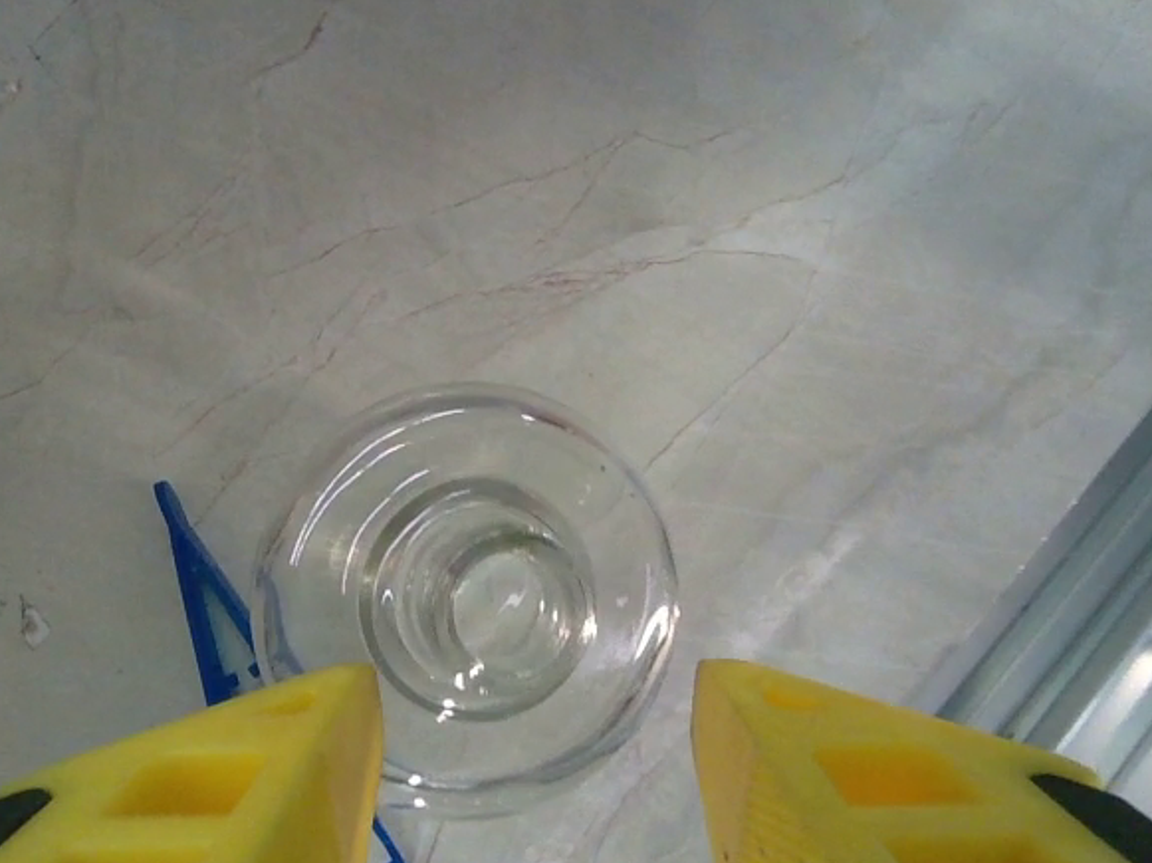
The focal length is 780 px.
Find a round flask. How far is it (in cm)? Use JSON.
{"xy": [466, 594], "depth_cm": 18.2}
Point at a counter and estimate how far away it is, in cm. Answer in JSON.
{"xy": [800, 227], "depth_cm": 21.8}
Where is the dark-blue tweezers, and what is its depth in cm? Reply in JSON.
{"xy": [201, 594], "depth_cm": 17.5}
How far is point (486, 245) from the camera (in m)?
0.202
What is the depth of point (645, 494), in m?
0.197
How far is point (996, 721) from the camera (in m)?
0.198
